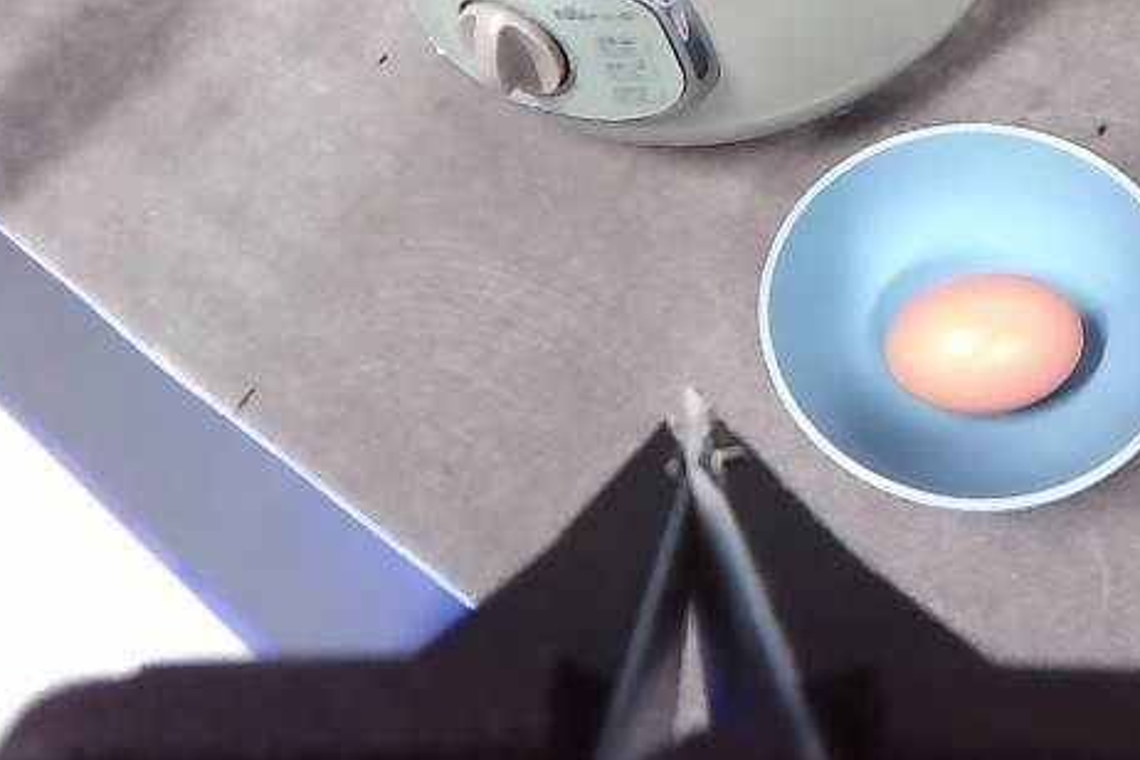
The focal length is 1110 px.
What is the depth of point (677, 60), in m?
0.349
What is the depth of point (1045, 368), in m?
0.328
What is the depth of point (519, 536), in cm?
37.3
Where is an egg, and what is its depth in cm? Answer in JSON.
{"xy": [980, 344], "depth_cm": 33.2}
